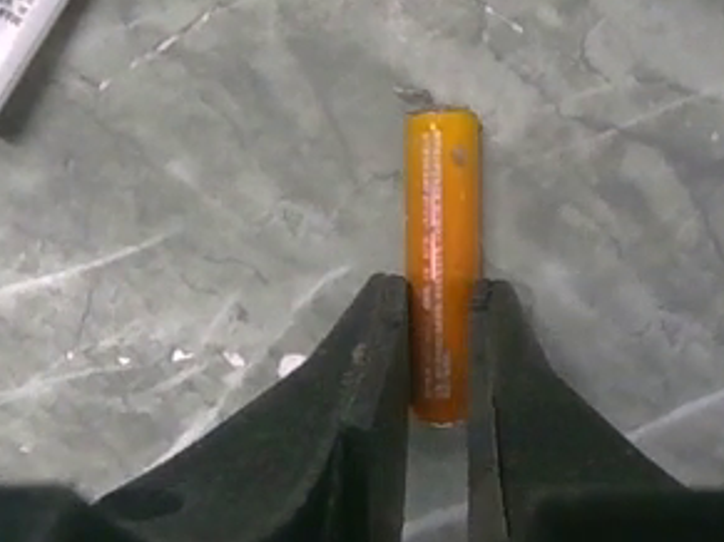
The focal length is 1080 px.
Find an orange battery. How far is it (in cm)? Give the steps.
Location: (444, 180)
Opposite edges: (441, 110), (441, 423)
Span in the image = 423 - 110 = 313 px
Real span ≈ 4.3 cm
Depth = focal length · real span / span in the image = 1080 · 4.3 / 313 = 14.8 cm
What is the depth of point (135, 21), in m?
0.156
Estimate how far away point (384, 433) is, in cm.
11.2
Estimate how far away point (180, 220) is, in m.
0.155
